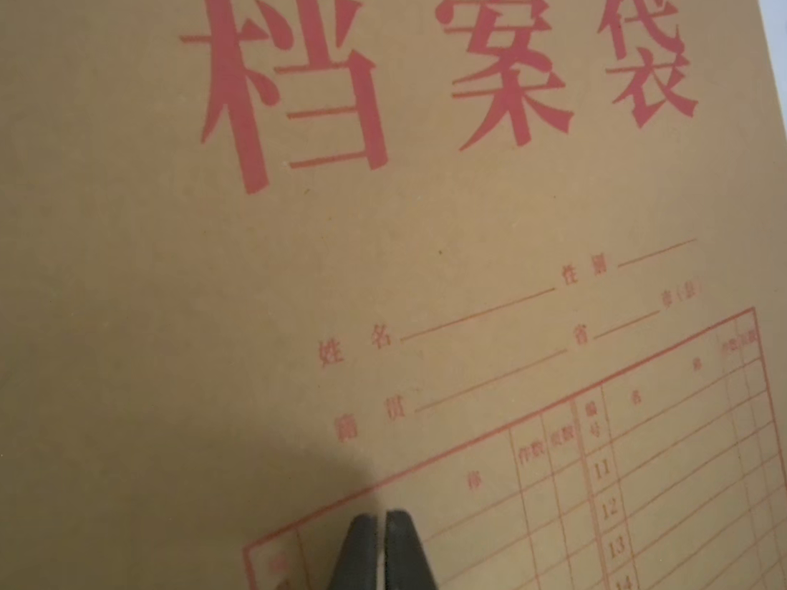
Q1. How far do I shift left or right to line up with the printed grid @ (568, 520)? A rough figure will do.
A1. The lateral shift required before the jaws line up with the printed grid @ (568, 520) is 5 centimeters to the right.

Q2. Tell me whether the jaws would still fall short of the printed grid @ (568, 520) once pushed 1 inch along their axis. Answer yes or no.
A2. no

